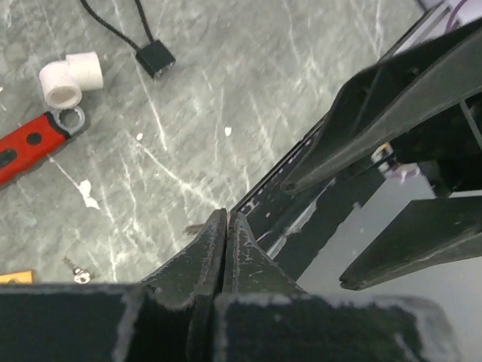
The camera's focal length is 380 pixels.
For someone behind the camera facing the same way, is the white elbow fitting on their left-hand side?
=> yes
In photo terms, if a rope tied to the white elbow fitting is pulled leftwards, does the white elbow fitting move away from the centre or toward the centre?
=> away from the centre
